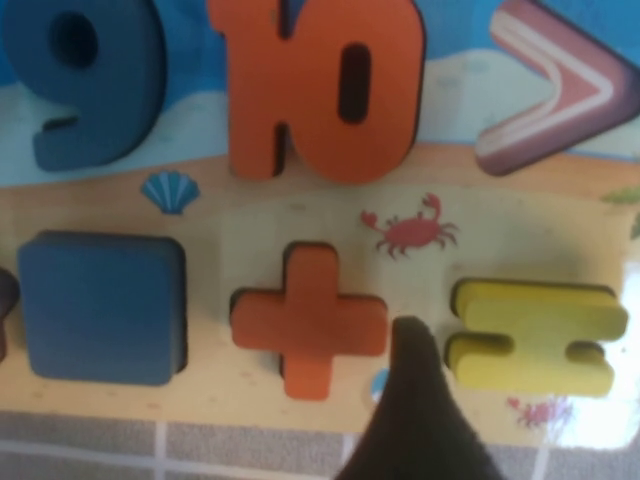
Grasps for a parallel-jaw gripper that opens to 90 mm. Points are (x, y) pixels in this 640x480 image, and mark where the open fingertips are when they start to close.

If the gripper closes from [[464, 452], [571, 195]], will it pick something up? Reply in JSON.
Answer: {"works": true}

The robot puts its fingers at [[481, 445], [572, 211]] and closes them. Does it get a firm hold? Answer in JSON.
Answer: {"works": true}

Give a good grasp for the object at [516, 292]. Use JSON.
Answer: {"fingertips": [[517, 421], [549, 237]]}

